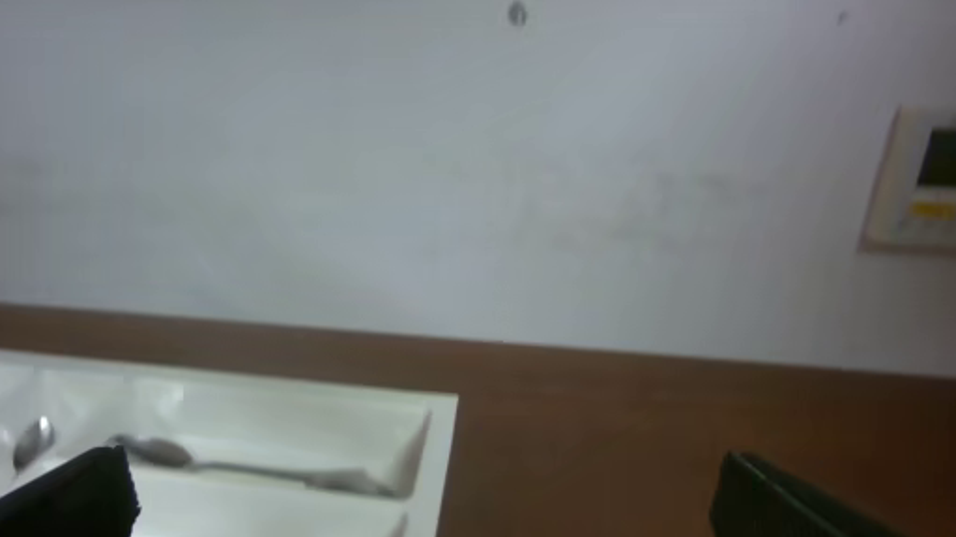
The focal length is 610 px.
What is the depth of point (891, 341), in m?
0.608
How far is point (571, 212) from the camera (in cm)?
61.0
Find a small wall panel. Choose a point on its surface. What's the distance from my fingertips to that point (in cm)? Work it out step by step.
Where the fingertips would meet: pixel (416, 478), depth ≈ 9.5 cm
Small wall panel: pixel (953, 178), depth ≈ 54.1 cm
Forward = object depth - fingertip depth = 54.1 - 9.5 = 44.6 cm
Right of the fingertips ≈ 48.2 cm
Down from the fingertips ≈ -10.4 cm
Straight-line distance = sqrt(forward^2 + right^2 + down^2) = sqrt(44.6^2 + 48.2^2 + (-10.4)^2) = 66.5 cm
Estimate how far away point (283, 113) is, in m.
0.616
